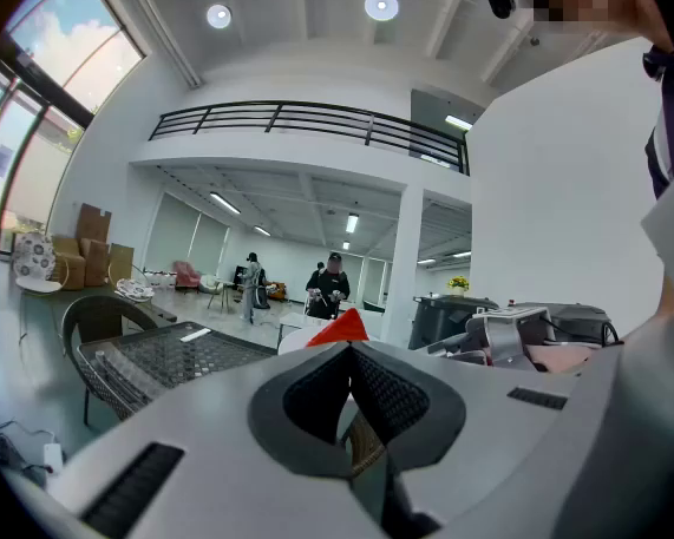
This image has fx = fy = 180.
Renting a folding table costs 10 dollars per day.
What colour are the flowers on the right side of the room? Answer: Yellow
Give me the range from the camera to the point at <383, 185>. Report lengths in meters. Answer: 2.00 m
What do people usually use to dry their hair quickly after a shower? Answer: A hair dryer
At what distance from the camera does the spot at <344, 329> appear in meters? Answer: 0.20 m
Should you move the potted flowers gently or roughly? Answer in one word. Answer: Gently
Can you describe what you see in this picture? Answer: Past a gripper in the foreground, a bright, white-walled room with a railed balcony holds chairs, tables, cardboard boxes, a pot of yellow flowers and people standing further back.
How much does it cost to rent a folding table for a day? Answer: 10 dollars
